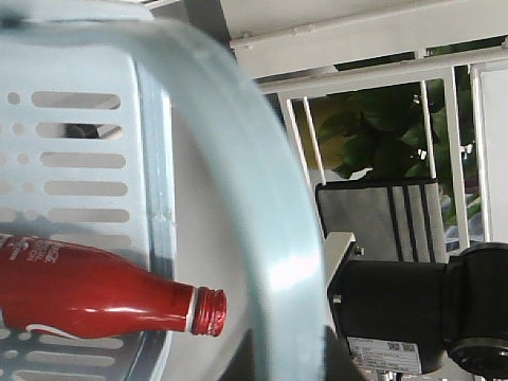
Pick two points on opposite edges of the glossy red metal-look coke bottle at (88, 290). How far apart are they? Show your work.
Real size ≈ 4.7 cm
Edge pixels: (82, 337), (95, 248)
Size in pixels = √((95 − 82)² + (337 − 248)²) = 90 px
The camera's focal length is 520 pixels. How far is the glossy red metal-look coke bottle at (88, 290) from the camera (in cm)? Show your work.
Distance = focal length × real size / size in pixels = 520 × 4.7 / 90 = 27.2 cm
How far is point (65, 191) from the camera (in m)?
0.30
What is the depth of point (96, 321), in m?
0.27
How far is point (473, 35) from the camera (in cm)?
118.2
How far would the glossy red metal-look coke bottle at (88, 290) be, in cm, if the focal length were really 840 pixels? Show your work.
Distance = focal length × real size / size in pixels = 840 × 4.7 / 90 = 43.9 cm
